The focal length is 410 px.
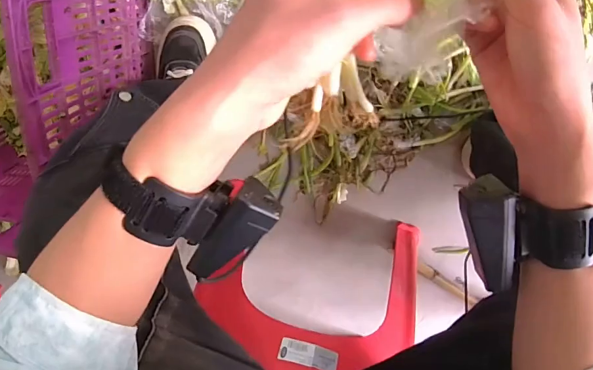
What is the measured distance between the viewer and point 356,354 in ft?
1.645

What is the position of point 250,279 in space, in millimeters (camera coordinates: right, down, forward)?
(-110, 229, 959)

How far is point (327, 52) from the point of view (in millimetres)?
196

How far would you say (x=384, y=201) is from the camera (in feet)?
2.738

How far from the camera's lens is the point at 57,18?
434 mm

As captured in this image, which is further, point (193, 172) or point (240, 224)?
point (240, 224)

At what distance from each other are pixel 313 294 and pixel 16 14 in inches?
33.29

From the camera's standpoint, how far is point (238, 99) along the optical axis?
0.194 meters

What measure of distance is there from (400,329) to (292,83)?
1.654 ft

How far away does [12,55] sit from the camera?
35.9 centimetres

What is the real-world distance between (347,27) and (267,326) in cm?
41.1

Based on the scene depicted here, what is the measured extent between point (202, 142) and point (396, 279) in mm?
566

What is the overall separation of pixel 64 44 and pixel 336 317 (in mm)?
854

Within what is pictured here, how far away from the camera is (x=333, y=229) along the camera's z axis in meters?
0.873

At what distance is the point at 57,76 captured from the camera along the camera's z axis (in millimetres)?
450

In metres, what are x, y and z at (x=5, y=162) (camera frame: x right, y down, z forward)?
(-0.660, -0.070, 0.753)

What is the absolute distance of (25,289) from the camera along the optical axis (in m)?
0.206

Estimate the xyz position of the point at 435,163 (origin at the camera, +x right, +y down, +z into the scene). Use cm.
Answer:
(27.9, -4.8, 78.0)

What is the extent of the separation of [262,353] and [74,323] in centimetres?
29.6
